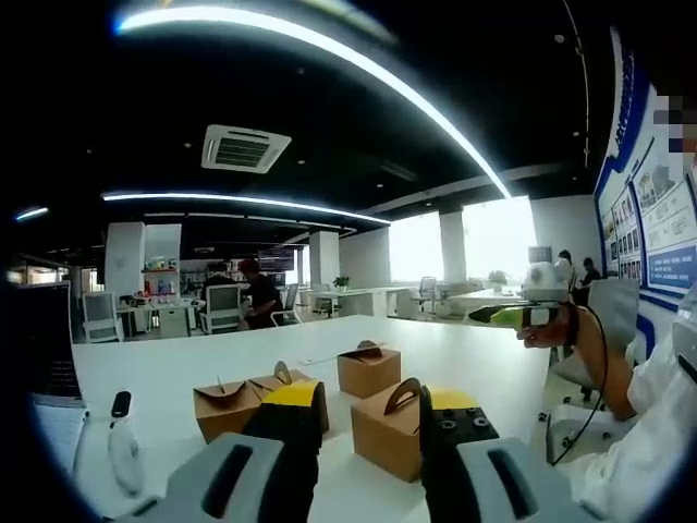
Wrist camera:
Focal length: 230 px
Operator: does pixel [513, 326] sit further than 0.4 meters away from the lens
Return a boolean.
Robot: false
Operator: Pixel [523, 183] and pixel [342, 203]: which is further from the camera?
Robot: The more distant is pixel [342, 203].
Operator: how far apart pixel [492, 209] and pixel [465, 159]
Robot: Roughly 1.5 meters in a straight line.
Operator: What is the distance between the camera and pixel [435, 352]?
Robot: Roughly 0.7 meters.
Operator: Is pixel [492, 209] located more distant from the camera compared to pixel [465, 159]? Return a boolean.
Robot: true
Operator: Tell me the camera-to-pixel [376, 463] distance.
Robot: Estimated at 0.2 meters.
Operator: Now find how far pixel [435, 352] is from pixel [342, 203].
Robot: Around 4.5 meters, point to point.
